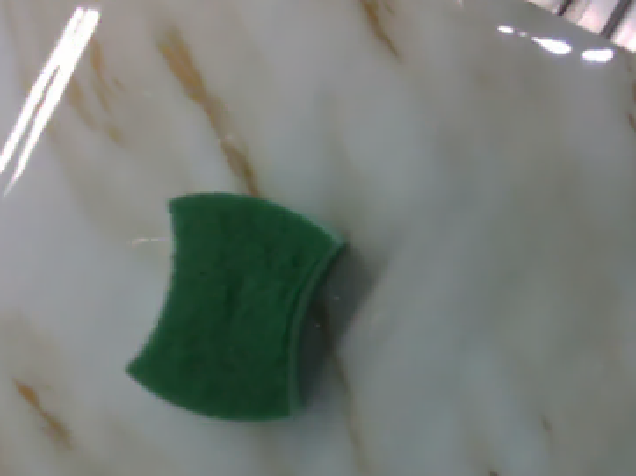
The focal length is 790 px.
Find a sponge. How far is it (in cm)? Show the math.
Pixel: (211, 364)
Edge pixels: (205, 413), (262, 201)
Span in pixels = sqrt((262 - 205)^2 + (413 - 201)^2) = 220 px
True span: about 9.8 cm
Depth = focal length * true span / span in pixels = 790 * 9.8 / 220 = 35.2 cm
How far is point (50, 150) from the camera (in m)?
0.399
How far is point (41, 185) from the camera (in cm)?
40.0
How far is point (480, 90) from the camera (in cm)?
36.4
